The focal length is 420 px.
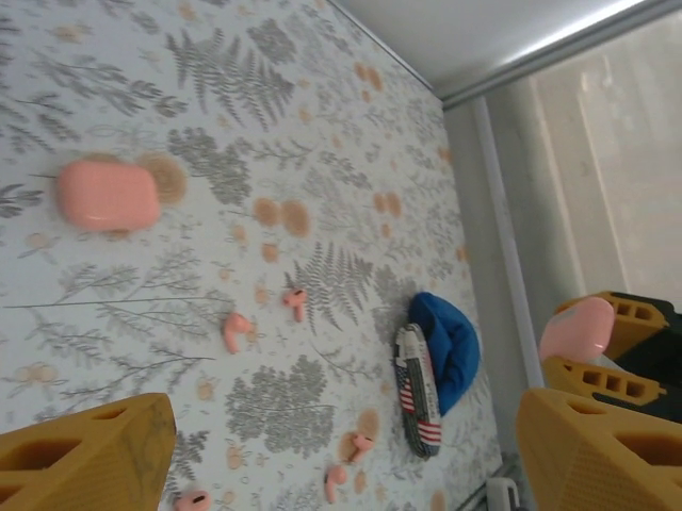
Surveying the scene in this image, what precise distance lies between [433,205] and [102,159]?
0.540 m

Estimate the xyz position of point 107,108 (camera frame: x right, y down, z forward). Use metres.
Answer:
(-0.164, -0.106, 0.297)

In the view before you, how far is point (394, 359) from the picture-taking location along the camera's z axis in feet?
1.713

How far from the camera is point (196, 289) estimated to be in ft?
1.064

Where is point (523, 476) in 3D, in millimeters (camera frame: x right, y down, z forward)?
(355, 419, 788)

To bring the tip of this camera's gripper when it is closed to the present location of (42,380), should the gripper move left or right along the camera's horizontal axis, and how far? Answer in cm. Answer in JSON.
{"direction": "left", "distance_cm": 16.8}

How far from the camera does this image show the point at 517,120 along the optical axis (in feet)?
2.867

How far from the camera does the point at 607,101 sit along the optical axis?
770 millimetres

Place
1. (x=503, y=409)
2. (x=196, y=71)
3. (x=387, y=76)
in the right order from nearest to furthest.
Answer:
(x=196, y=71), (x=387, y=76), (x=503, y=409)

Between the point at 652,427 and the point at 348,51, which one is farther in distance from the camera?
the point at 348,51

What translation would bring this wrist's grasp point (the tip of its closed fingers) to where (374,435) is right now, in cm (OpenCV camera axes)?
(4.0, 16.4, 36.7)

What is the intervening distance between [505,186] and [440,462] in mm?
572

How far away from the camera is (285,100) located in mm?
458

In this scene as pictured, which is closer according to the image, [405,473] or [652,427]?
[652,427]

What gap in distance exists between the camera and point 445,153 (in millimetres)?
821

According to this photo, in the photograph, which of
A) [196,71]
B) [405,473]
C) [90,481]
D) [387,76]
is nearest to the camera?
[90,481]

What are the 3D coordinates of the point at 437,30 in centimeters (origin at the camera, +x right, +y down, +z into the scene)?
(18.0, -40.2, 74.1)

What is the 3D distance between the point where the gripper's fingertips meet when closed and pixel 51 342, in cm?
22.4

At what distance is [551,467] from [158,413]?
80 millimetres

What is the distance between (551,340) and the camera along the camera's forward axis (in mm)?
292

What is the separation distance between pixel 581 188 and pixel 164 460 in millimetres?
884

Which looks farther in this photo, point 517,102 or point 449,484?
point 517,102

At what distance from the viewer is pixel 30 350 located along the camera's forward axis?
0.233 metres

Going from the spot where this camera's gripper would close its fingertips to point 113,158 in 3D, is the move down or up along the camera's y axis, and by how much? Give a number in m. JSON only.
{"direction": "up", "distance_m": 0.104}

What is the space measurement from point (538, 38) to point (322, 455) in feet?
2.677

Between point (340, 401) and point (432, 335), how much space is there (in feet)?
0.557

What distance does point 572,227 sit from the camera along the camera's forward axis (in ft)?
2.623
